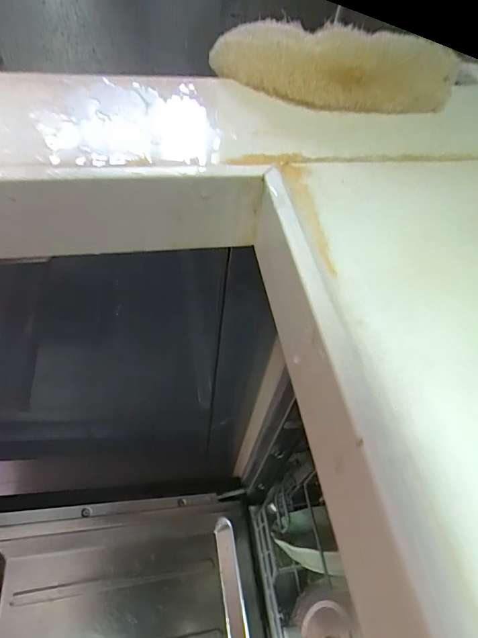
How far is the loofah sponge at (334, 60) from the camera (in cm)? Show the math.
Edges: (208, 57), (456, 78)
Actual span ≈ 16.4 cm
Apparent span = sqrt((456 - 208)^2 + (78 - 57)^2) = 249 px
Focal length ≈ 380 px
Distance from the camera = focal length * actual span / apparent span = 380 * 16.4 / 249 = 25.0 cm
